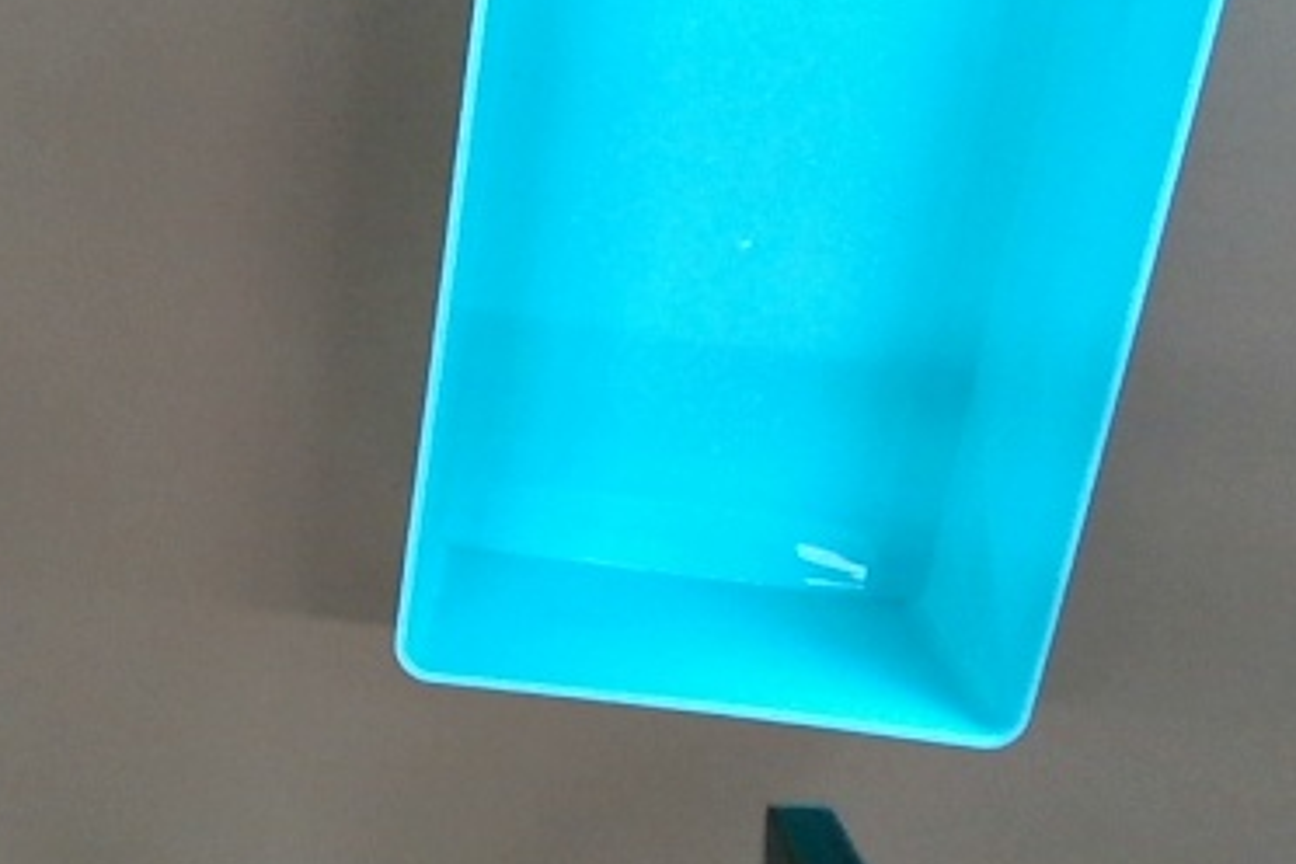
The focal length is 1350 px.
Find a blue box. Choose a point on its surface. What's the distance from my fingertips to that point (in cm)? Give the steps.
Where the fingertips would meet: at (379, 830), depth ≈ 16.4 cm
Blue box: at (827, 245), depth ≈ 56.2 cm
Ahead = object depth - fingertip depth = 56.2 - 16.4 = 39.8 cm
Right of the fingertips ≈ 16.0 cm
Down from the fingertips ≈ -9.9 cm
Total distance = sqrt(ahead^2 + right^2 + down^2) = sqrt(39.8^2 + 16.0^2 + (-9.9)^2) = 44.0 cm
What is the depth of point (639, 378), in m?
0.579
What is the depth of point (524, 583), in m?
0.580
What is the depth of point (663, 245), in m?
0.563
